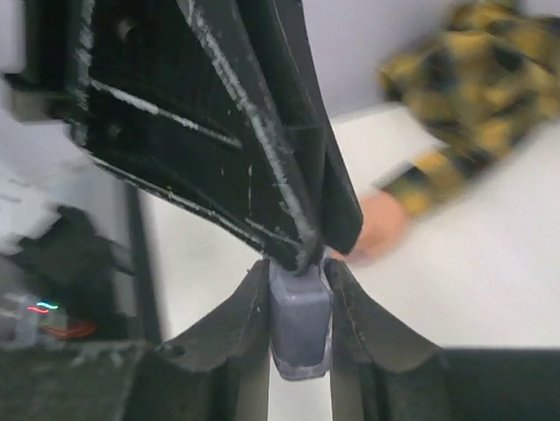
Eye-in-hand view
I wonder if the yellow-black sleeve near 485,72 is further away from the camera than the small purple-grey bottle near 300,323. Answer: Yes.
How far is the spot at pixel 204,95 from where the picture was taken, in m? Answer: 0.111
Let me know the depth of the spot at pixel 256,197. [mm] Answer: 111
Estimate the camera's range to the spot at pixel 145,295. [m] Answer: 0.552
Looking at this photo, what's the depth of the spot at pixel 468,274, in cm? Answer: 51.6
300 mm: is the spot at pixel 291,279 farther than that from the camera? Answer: No.
